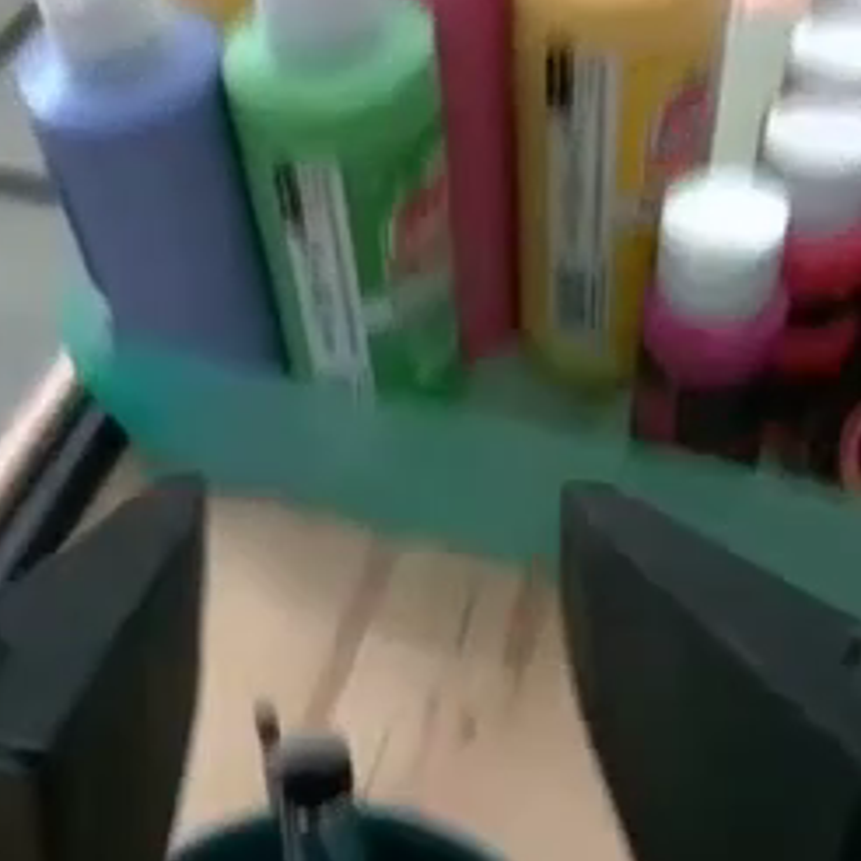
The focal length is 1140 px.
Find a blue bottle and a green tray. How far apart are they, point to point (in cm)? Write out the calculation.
Blue bottle: pixel (120, 85), depth: about 25.5 cm
Green tray: pixel (446, 470), depth: about 28.8 cm
Gap across the image: about 11.9 cm
Depth gap = 28.8 - 25.5 = 3.3 cm
Total distance = sqrt(gap across the image^2 + depth gap^2) = sqrt(11.9^2 + 3.3^2) = 12.3 cm
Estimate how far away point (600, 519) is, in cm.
9.7
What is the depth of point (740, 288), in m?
0.251
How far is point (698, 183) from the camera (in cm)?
25.5
